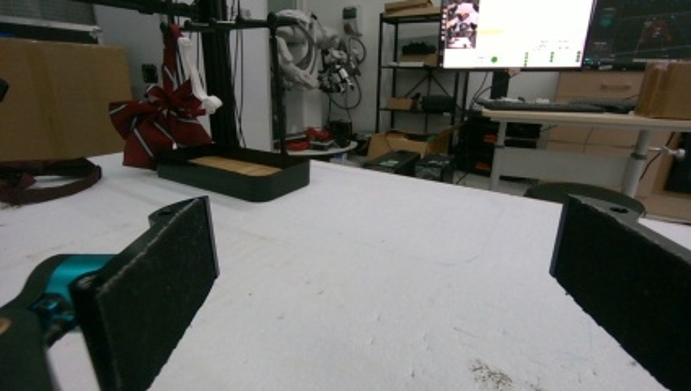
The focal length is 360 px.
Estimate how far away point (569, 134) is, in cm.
225.4
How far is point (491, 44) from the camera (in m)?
1.56
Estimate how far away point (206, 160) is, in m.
0.52
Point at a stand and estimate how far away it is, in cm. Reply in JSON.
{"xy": [232, 175], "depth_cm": 38.7}
